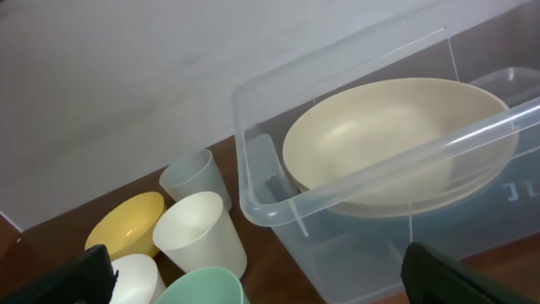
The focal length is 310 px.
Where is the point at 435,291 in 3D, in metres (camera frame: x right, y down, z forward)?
(0.043, 0.036, 0.080)

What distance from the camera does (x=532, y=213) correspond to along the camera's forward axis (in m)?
0.22

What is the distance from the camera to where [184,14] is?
20.52 inches

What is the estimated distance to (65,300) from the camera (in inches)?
2.80

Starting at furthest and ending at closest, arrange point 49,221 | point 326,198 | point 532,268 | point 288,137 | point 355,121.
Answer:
point 49,221, point 355,121, point 288,137, point 532,268, point 326,198

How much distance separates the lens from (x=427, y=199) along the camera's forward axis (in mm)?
186

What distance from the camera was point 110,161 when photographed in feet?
2.02

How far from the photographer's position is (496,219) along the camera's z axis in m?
0.21

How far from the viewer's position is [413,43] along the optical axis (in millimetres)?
395

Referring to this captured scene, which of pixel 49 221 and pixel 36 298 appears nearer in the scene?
pixel 36 298

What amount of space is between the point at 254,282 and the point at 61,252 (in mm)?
399

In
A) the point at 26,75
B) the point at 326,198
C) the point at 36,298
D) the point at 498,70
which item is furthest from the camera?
the point at 26,75

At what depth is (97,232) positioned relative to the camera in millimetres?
422

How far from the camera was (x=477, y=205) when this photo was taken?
0.656ft

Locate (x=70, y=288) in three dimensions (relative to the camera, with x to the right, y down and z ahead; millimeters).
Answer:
(-49, 34, 73)

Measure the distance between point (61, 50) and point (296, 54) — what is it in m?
0.42

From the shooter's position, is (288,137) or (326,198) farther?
(288,137)

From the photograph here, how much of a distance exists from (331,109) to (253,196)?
23.1cm

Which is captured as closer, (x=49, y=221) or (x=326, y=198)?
(x=326, y=198)

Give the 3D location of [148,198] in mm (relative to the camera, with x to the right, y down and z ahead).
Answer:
(-180, 69, 444)

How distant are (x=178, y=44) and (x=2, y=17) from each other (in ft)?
0.93

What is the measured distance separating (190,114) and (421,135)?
0.42 metres

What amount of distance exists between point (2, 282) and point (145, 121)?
361 mm
